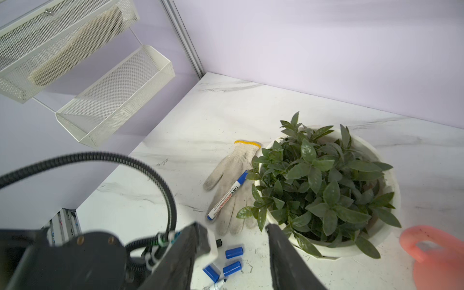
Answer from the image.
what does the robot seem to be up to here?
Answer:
maybe picking up or tidying small items on the table
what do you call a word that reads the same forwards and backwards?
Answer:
it's called a palindrome.
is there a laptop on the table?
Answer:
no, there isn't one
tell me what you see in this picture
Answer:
a robot gripper is over a white marbled table with a leafy green plant in a white pot, a pair of pale gloves, a blue pen or marker and some small blue items, with white mesh baskets off to the side.
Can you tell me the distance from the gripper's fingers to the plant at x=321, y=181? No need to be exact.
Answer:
12 centimetres
